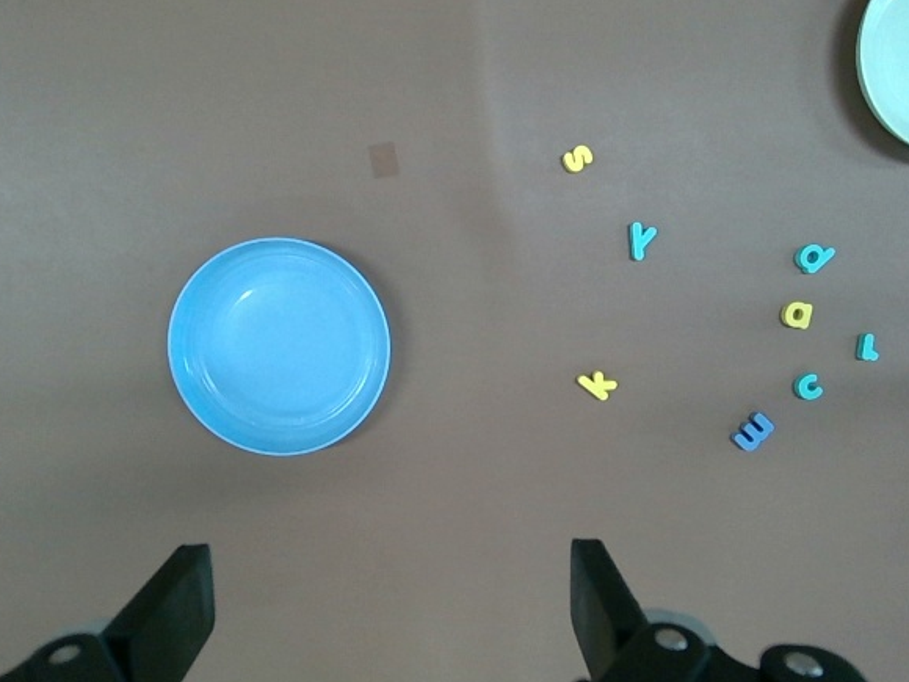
With the gripper as reference, the blue plate at (x=279, y=347) sits to the left.
Ignoring sideways offset, the blue plate at (x=279, y=347) is ahead of the fingertips along the gripper's axis by 15.9 in.
In the wrist camera image, the vertical offset of the blue plate at (x=279, y=347) from the gripper's pointing line is 0.2 in up.
